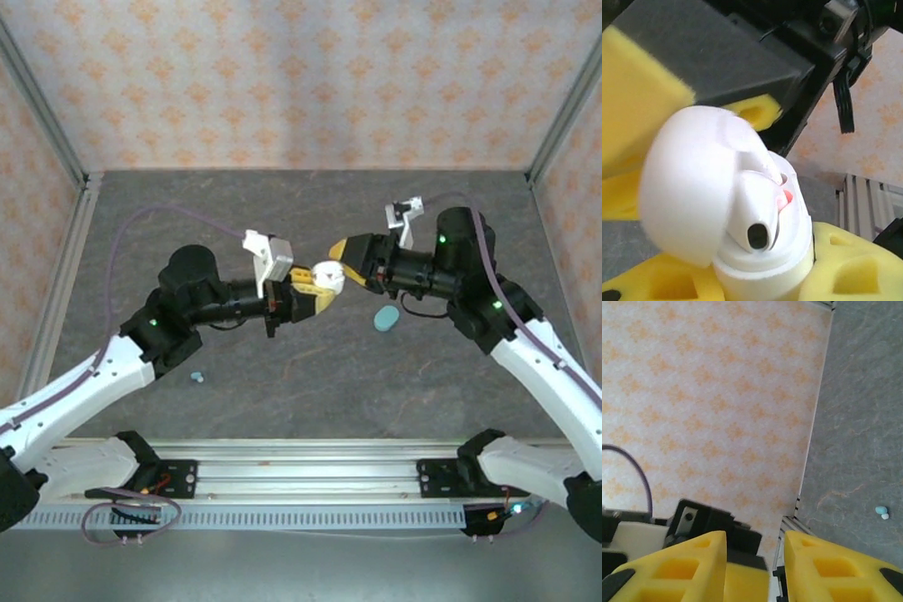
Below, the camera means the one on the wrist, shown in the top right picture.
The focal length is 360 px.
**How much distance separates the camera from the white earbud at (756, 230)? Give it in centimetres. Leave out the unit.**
6.2

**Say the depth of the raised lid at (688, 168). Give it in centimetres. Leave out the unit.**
6.2

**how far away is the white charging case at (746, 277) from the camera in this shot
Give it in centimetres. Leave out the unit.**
6.1

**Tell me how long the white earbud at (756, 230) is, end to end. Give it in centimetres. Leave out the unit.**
1.3

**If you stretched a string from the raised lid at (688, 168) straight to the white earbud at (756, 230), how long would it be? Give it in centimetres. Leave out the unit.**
1.6

